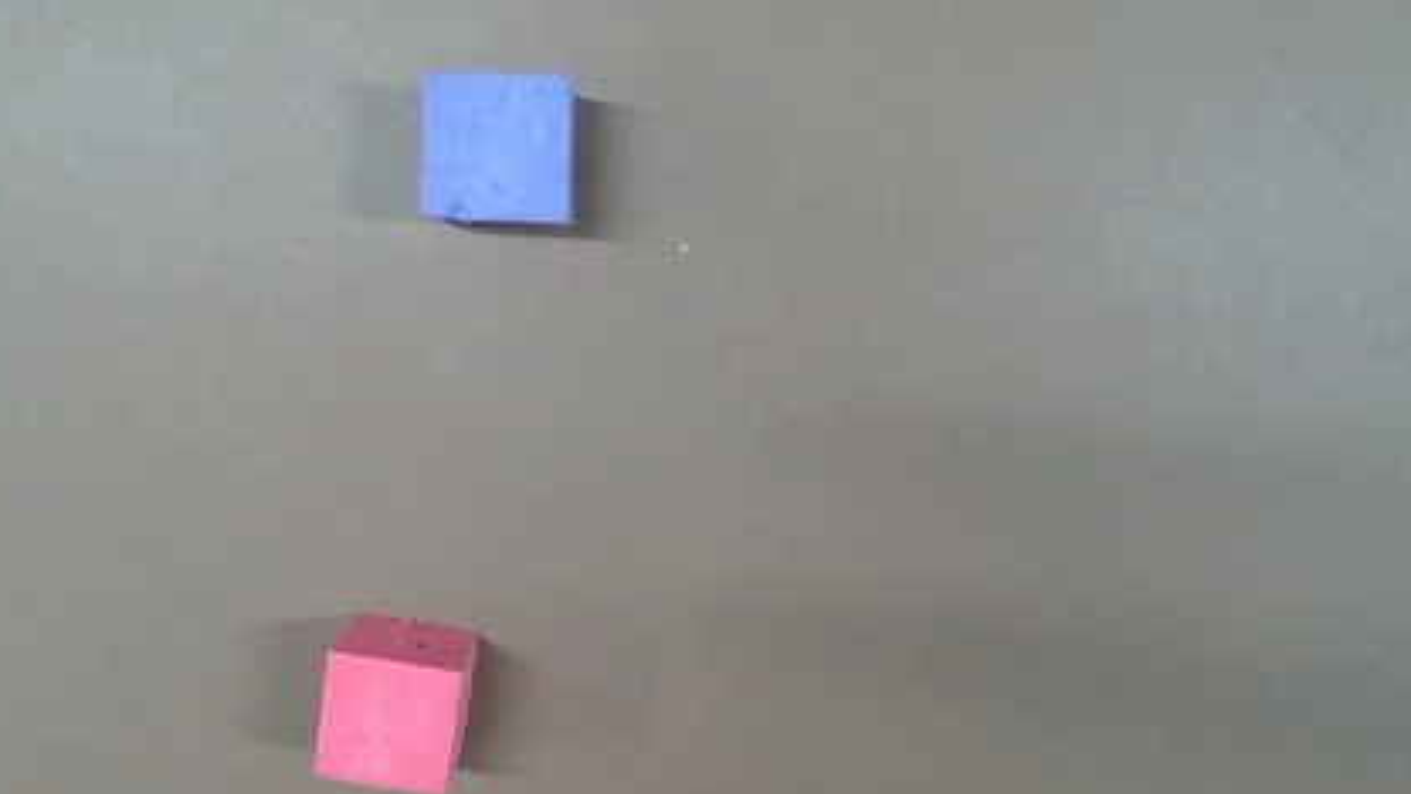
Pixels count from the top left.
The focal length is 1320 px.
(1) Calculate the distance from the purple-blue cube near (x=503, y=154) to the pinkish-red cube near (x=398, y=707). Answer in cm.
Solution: about 24.3 centimeters
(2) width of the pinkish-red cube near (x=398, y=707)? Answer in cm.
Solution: about 6.7 centimeters
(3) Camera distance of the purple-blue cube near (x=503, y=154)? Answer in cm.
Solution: about 54.1 centimeters
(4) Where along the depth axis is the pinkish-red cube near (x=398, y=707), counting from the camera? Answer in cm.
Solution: about 58.0 centimeters
